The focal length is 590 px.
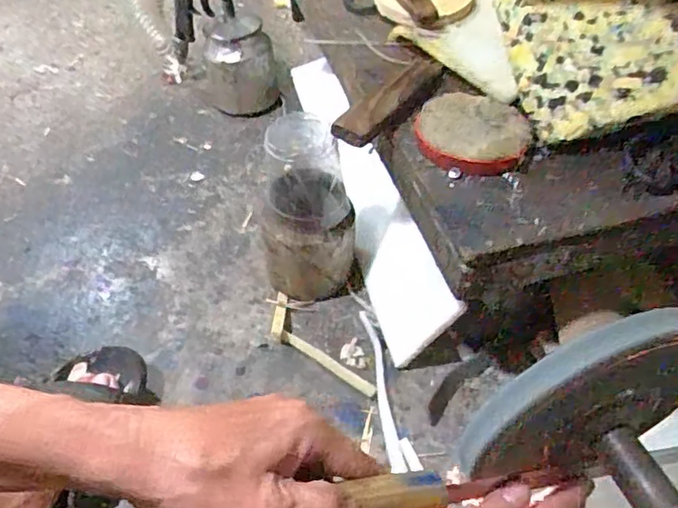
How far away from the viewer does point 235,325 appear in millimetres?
643

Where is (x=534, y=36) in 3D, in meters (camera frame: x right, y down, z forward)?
(0.189, -0.210, 0.567)

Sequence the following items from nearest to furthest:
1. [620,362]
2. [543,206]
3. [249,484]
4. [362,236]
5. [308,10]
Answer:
[249,484], [620,362], [543,206], [362,236], [308,10]

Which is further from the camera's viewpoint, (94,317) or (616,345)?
(94,317)

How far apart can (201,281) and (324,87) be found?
0.41 m

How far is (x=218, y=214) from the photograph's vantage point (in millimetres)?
763

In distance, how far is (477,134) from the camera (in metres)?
0.54

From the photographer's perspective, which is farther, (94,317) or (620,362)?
(94,317)

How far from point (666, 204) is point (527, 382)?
297 mm

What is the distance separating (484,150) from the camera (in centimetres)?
52.6

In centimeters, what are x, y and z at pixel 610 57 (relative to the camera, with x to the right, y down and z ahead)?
(24.7, -17.8, 53.3)

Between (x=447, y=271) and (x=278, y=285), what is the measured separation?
0.747ft

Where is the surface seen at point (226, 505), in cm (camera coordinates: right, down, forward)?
(-5.0, 11.1, 26.0)

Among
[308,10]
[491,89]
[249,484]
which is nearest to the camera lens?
[249,484]

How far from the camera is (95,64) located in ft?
3.35

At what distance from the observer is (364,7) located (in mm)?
749

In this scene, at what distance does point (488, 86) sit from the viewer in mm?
603

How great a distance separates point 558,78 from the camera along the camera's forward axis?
0.55m

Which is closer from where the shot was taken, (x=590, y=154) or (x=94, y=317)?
(x=590, y=154)

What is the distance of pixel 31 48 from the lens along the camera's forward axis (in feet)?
3.52

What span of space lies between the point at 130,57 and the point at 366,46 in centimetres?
52.6

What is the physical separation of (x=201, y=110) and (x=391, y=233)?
369 millimetres

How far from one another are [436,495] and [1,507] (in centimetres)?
30.7
